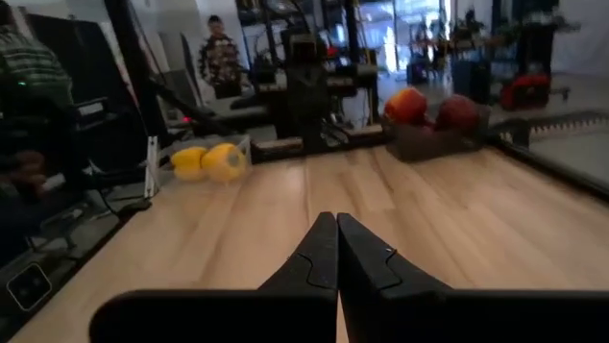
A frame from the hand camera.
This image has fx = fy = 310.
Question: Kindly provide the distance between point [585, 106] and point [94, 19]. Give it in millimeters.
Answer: Just about 5452 mm.

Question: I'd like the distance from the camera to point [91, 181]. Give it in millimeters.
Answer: Around 791 mm.

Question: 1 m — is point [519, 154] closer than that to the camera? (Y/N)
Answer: Y.

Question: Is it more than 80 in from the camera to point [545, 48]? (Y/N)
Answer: Y.

